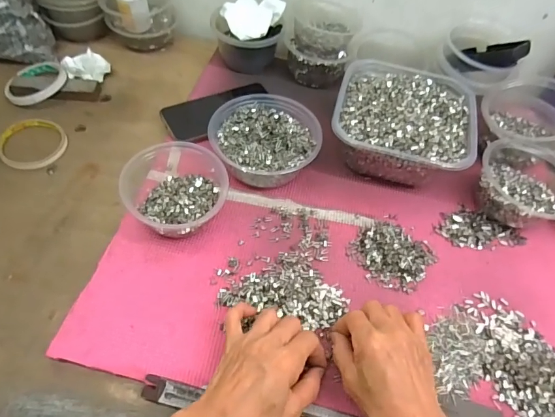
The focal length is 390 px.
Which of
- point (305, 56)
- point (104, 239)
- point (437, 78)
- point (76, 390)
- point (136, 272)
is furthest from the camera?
point (305, 56)

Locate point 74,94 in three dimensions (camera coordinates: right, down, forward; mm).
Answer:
(-297, -167, 572)

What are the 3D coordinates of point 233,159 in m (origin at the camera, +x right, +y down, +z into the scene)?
(-0.052, -0.058, 0.461)

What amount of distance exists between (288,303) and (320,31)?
0.41 m

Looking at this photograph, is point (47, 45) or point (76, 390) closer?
point (76, 390)

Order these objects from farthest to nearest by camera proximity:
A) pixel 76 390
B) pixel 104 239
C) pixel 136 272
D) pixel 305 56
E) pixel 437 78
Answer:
pixel 305 56
pixel 437 78
pixel 104 239
pixel 136 272
pixel 76 390

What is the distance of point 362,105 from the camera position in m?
0.51

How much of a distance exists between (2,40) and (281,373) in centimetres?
62.7

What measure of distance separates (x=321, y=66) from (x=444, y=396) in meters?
0.46

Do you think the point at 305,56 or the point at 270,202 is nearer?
the point at 270,202

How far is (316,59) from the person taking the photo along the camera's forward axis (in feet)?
1.93

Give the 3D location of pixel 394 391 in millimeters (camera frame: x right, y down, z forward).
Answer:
(90, 141, 301)

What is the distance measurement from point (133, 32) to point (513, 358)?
0.67 m

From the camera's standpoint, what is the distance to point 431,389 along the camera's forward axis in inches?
12.52

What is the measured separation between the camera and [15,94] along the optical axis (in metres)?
0.57

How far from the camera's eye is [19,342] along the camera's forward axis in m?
0.38

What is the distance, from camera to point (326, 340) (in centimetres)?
39.3

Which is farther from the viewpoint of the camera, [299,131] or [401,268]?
[299,131]

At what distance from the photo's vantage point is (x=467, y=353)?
38.9 cm

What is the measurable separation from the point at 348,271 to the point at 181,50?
1.590 ft

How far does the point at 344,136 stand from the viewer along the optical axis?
46.6 cm

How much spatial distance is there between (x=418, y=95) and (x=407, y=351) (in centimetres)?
34.3

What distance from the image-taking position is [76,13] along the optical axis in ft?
2.04
